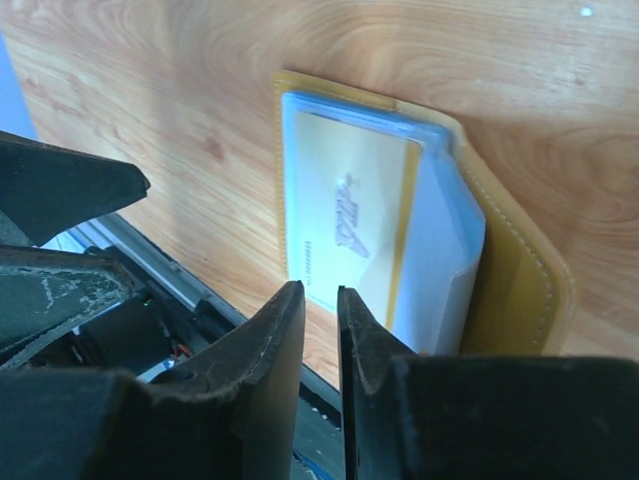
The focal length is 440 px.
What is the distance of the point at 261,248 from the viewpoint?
0.248 m

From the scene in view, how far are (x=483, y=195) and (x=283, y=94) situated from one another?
0.085 metres

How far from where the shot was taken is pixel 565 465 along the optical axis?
2.9 centimetres

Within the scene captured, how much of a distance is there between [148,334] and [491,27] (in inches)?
13.50

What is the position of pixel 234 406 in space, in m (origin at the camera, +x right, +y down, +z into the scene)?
(-0.011, 0.022, 0.059)

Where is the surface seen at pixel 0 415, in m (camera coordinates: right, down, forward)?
(-0.023, 0.013, 0.033)

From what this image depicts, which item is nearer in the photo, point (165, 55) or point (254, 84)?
point (254, 84)

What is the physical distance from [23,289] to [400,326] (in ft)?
0.405

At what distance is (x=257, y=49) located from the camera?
7.31 inches

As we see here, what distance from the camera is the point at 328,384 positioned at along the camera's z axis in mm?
263

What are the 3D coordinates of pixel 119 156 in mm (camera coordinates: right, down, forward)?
(-152, -64, 342)

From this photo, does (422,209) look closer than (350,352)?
No

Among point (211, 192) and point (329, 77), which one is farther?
point (211, 192)

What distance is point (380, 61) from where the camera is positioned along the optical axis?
0.477ft

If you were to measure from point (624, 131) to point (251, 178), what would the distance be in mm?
164

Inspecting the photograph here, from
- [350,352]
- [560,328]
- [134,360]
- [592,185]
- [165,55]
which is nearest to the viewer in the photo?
[350,352]

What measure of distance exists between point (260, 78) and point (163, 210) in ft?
0.544

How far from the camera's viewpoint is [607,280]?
121 millimetres

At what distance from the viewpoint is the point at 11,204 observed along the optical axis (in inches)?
7.19

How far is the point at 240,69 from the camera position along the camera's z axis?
7.84 inches

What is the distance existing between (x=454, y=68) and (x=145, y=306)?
0.333 meters

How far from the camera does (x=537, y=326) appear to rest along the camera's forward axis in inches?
5.44

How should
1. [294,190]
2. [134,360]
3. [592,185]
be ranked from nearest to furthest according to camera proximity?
[592,185] < [294,190] < [134,360]
